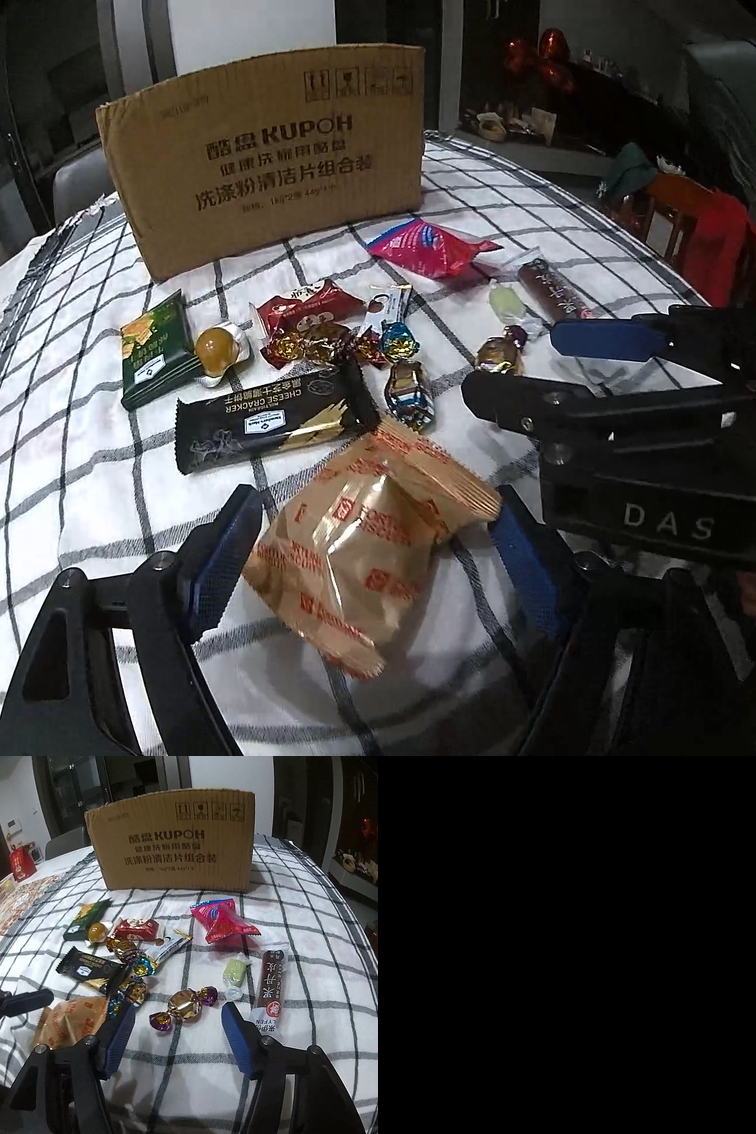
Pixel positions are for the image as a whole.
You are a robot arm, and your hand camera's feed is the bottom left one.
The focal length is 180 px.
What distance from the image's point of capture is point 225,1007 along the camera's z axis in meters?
0.111

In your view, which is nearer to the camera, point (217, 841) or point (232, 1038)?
point (232, 1038)

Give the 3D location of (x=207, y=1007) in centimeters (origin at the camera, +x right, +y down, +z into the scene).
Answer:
(1.6, 5.3, 14.4)

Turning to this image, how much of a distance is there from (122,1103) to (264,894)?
1.006ft

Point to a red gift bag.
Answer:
(20, 862)

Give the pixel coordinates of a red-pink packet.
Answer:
(222, 922)

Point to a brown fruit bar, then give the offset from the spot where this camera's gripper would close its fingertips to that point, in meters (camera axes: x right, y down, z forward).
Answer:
[272, 983], offset (0.077, -0.013, 0.011)

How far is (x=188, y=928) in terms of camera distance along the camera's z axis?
207 millimetres

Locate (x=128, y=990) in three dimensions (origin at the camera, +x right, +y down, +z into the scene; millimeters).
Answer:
(-49, 37, 138)

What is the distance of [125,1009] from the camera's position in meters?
0.099

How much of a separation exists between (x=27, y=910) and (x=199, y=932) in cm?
43.9

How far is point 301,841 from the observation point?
2437 millimetres

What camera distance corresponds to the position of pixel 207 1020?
0.448 ft

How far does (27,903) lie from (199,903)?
0.486 m

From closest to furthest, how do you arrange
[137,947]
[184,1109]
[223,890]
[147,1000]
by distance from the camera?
[184,1109], [147,1000], [137,947], [223,890]

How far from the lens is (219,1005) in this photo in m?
0.145

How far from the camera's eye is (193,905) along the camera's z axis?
22.3 centimetres

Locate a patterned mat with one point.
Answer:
[18, 901]

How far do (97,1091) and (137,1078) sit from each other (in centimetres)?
8.1

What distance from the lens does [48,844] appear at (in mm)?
694

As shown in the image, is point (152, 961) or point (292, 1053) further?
point (152, 961)
